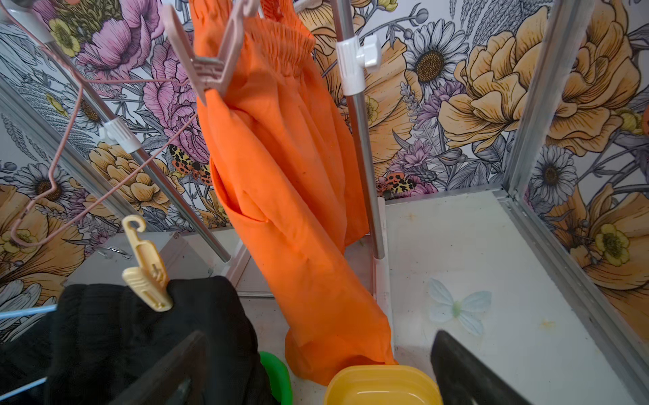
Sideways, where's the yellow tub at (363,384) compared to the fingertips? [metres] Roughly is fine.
The left/right displacement of the yellow tub at (363,384) relative to the tool tip is 0.07 metres right.
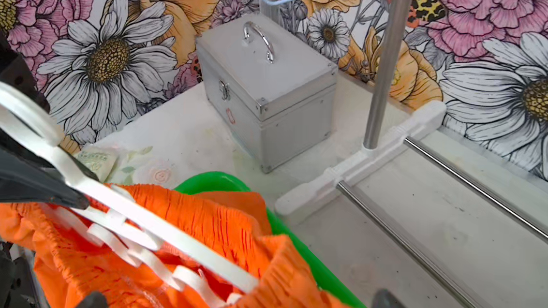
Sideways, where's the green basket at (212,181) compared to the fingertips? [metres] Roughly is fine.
The left/right displacement of the green basket at (212,181) relative to the tool tip is 0.04 metres left.
